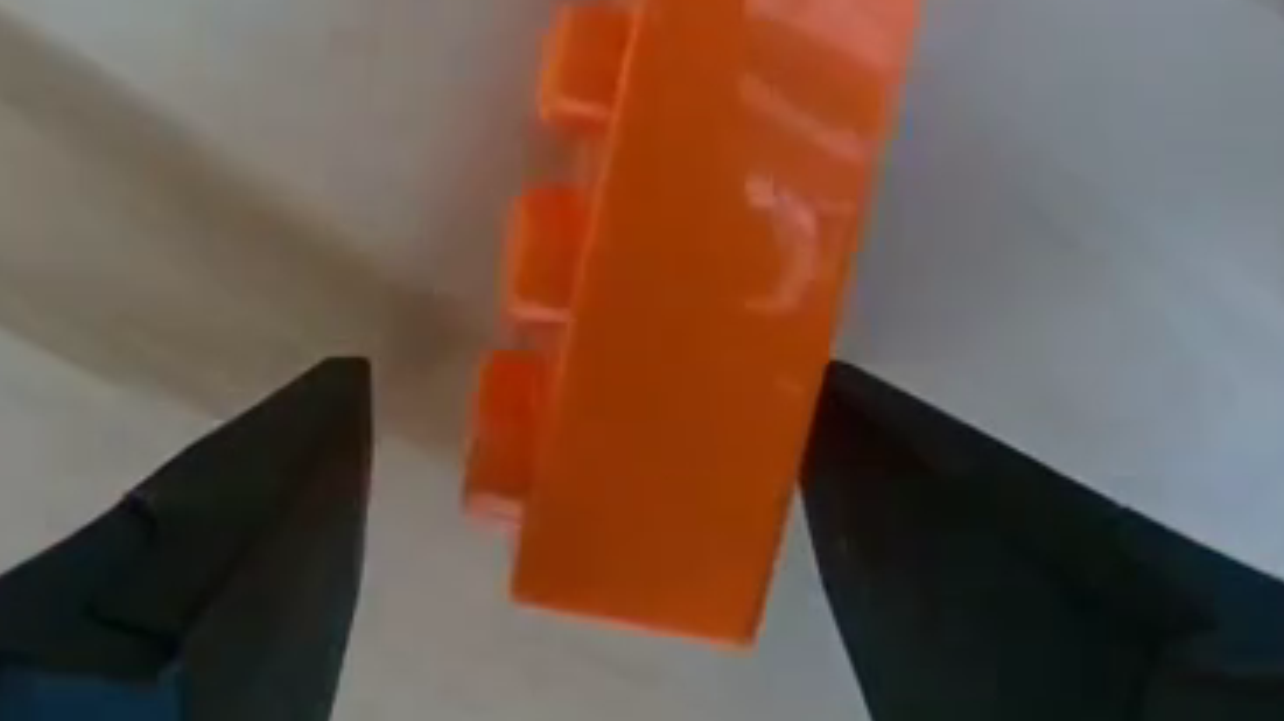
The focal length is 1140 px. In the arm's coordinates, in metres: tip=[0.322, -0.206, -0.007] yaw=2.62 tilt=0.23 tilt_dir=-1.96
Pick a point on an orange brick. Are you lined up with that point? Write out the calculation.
Orange brick: at (722, 194)
Spot straight below the gripper: (606, 419)
Offset right in the picture ≈ 0.007 m
Offset up in the picture ≈ 0.024 m
Picture right, in the arm's axes = (cos(yaw), sin(yaw)) = (cos(2.62), sin(2.62)) = (-0.867, 0.498)
Picture up, in the arm's axes = (-sin(yaw), cos(yaw)) = (-0.498, -0.867)
Move = offset right × picture right + offset up × picture up = 0.007 × (-0.867, 0.498) + 0.024 × (-0.498, -0.867) = (-0.018, -0.017) m
Goal = tip + move = (0.322, -0.206) + (-0.018, -0.017) = (0.304, -0.223) m
Length of the move = √((-0.018)² + (-0.017)²) = 0.025 m
Lined up (within 0.02 m)? 0.025 ≥ 0.02, so no
